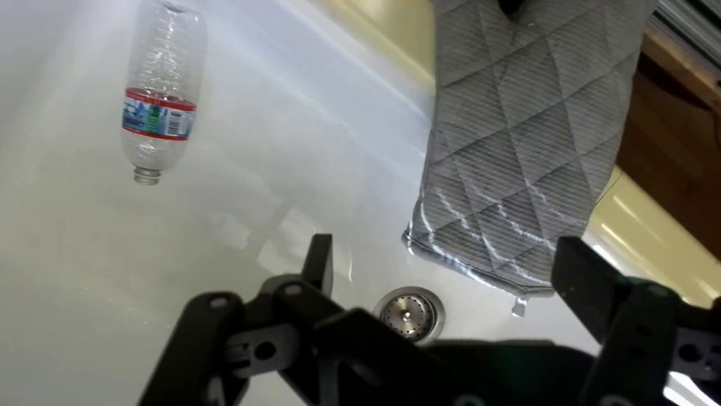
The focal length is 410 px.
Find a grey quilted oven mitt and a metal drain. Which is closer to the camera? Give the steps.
Grey quilted oven mitt: at (517, 124), depth ≈ 31.4 cm
Metal drain: at (409, 316), depth ≈ 61.5 cm
Compare the depths: 31.4 < 61.5
Closer: grey quilted oven mitt
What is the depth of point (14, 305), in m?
0.530
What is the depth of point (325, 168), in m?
0.530
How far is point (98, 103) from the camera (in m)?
0.478
